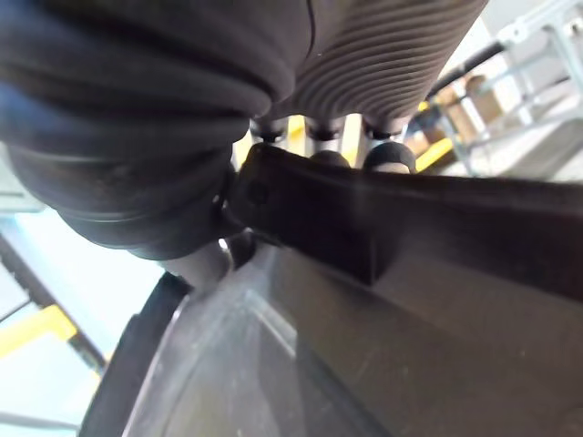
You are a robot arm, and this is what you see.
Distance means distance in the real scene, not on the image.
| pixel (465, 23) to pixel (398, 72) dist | 1.6cm |
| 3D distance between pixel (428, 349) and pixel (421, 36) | 6.9cm |
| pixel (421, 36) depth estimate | 6.0cm |
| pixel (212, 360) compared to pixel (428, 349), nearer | pixel (428, 349) |
